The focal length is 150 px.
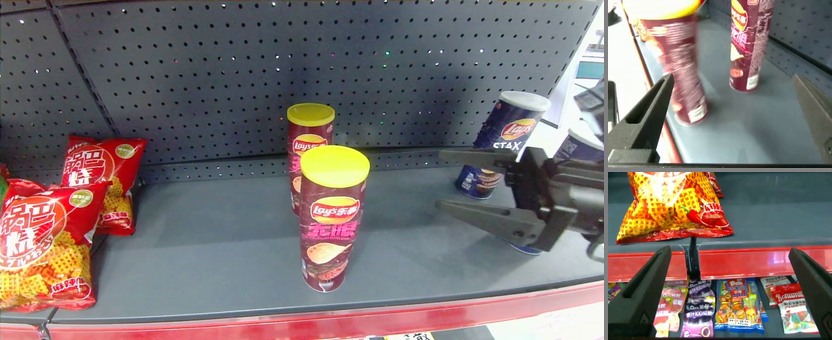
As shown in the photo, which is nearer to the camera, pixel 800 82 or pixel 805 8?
pixel 800 82

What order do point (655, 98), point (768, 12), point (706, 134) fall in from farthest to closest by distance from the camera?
point (706, 134) → point (768, 12) → point (655, 98)

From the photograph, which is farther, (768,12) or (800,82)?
(768,12)

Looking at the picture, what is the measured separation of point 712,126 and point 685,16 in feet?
0.681

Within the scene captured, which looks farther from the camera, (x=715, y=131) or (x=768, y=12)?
(x=715, y=131)

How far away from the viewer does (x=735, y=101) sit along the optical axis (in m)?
0.325

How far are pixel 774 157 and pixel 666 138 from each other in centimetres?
18.9

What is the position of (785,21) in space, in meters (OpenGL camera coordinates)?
(0.151, 0.144, -0.349)

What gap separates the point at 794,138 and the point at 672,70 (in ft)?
0.769

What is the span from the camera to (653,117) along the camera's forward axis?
0.289ft

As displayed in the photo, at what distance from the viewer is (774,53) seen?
38.6 centimetres

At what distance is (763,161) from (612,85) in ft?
1.882

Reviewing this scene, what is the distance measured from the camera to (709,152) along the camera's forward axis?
256 mm

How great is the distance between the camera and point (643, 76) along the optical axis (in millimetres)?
395

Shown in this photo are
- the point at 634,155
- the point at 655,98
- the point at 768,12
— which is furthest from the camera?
the point at 768,12

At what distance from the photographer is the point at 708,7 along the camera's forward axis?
58.9cm

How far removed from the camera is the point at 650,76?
395mm

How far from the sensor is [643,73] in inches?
15.80

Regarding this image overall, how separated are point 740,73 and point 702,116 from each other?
11.0 centimetres

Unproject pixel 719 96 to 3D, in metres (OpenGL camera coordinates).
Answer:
(0.000, -0.028, -0.337)

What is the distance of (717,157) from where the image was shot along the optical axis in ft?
0.816

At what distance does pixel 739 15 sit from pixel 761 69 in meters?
0.197

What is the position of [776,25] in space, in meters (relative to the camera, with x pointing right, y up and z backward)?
(0.139, 0.144, -0.375)
